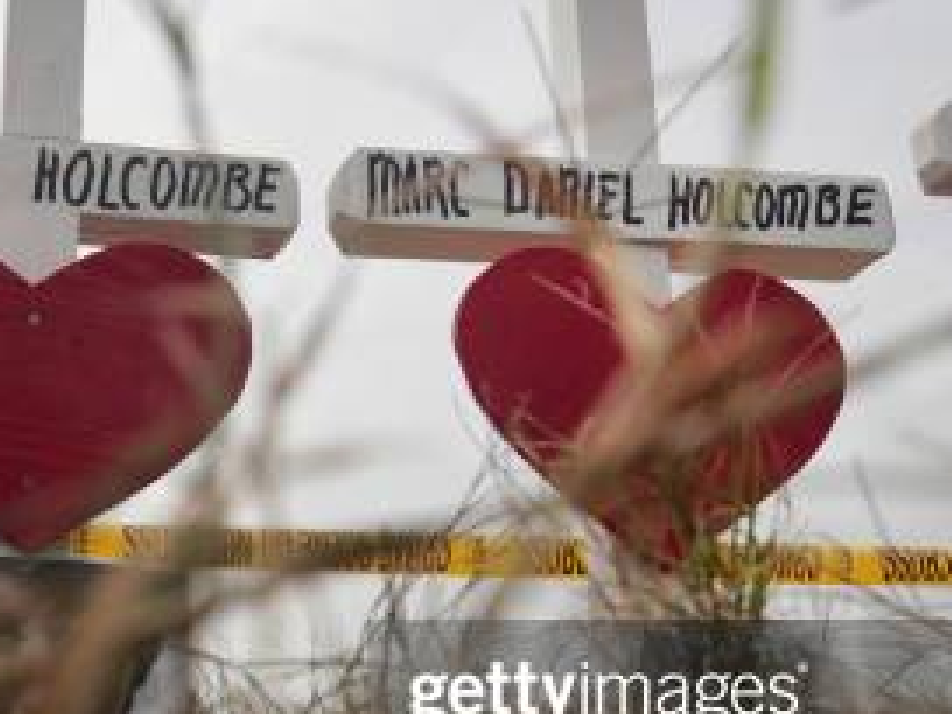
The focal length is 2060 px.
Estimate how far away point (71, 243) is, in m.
2.089
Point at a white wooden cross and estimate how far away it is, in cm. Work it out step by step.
Pixel: (610, 173)
Opposite edges: (351, 159), (883, 201)
Apparent span = √((883 - 351)² + (201 - 159)²) = 534 px
Actual span ≈ 57.0 cm
Distance from the camera = focal length · actual span / apparent span = 2060 · 57.0 / 534 = 219.9 cm
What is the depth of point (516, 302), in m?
2.074
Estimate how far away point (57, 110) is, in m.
2.146
